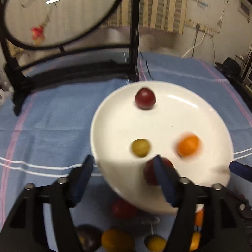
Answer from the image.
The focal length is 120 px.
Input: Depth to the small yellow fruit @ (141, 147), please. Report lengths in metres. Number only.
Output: 0.158
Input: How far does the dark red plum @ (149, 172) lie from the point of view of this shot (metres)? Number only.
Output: 0.126
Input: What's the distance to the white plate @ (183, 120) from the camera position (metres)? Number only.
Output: 0.223
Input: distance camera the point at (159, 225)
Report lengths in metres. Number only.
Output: 0.115
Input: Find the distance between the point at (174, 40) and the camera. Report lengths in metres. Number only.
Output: 0.753
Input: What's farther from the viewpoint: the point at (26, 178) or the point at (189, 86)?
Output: point at (189, 86)
